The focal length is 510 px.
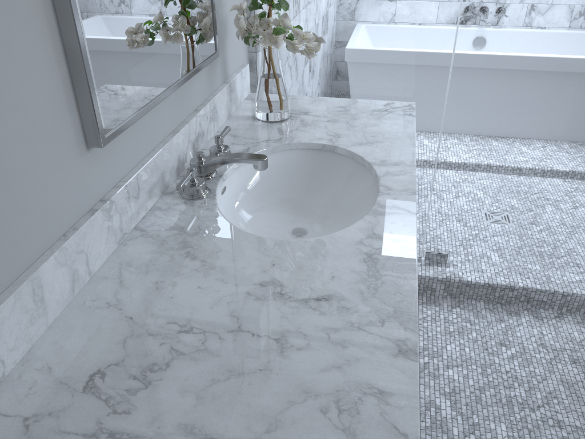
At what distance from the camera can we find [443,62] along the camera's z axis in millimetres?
4664

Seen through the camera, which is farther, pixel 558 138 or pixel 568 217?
pixel 558 138

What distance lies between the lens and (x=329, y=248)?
3.47 feet

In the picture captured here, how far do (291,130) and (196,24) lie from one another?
0.43m

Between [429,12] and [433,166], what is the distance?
1.93m

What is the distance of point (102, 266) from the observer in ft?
3.32

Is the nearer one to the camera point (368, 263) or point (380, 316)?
point (380, 316)

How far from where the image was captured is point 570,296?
212 centimetres

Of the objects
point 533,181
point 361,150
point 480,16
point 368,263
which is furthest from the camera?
point 480,16

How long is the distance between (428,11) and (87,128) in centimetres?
519

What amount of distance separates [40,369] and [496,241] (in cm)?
355

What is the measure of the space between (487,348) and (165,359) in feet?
5.10

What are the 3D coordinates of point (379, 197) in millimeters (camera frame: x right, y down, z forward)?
(213, -54, 1241)

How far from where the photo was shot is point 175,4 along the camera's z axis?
121cm

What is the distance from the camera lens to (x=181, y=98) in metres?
1.36

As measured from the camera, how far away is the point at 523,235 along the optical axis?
3.79m

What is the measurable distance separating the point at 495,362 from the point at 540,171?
9.17ft

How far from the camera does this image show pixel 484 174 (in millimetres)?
4300

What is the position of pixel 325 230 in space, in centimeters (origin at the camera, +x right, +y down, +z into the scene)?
(9, 3, 138)

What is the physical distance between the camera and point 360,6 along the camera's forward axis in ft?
18.5

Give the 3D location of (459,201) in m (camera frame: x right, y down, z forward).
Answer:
(1.34, -0.15, 4.09)

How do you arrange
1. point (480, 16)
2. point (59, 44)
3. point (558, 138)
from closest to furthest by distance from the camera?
point (59, 44) < point (558, 138) < point (480, 16)

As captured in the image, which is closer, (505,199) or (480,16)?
(505,199)
